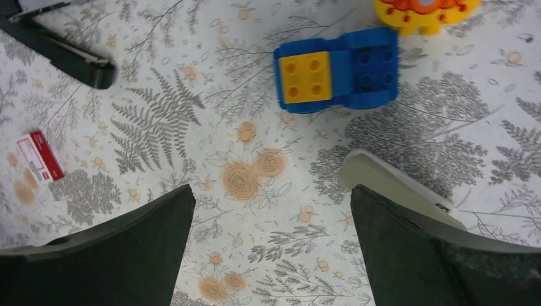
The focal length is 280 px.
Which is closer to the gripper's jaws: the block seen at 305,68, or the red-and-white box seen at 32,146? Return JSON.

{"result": "block"}

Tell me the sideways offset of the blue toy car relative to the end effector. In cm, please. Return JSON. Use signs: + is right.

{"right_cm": 4.9}

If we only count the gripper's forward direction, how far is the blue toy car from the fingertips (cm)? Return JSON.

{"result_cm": 9.5}

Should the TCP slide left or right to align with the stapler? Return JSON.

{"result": "left"}

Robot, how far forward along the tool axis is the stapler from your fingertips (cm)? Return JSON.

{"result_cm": 16.3}

